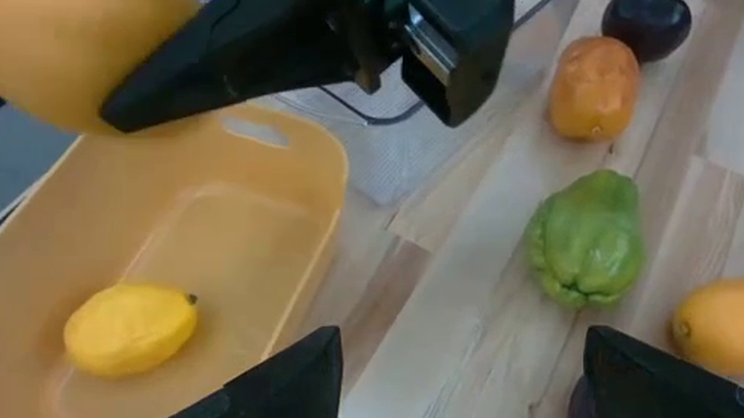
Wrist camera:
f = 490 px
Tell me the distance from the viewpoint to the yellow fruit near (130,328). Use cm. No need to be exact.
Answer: Its depth is about 25 cm.
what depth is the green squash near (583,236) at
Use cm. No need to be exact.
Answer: Somewhere near 27 cm.
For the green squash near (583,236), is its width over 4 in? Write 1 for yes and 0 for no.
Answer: 0
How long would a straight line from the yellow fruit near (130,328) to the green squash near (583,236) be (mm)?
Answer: 245 mm or so.
